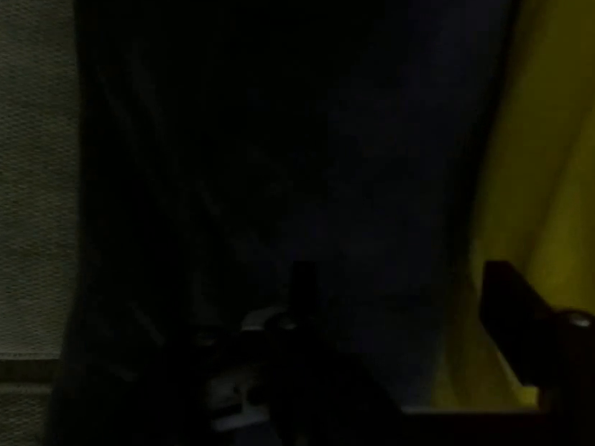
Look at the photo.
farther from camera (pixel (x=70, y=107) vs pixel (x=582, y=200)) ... pixel (x=70, y=107)
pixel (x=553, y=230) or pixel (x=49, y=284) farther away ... pixel (x=49, y=284)
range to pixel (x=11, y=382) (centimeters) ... 31.8
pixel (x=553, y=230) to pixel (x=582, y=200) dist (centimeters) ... 1.3
